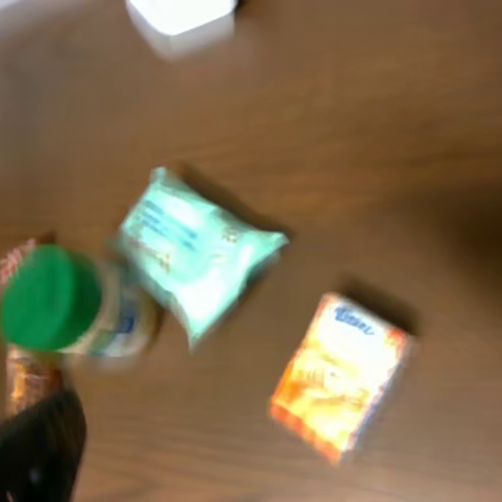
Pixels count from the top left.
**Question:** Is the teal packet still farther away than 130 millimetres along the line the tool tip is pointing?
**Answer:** Yes

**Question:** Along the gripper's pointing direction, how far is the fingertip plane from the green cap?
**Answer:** 159 millimetres

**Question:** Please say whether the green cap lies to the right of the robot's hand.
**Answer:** No

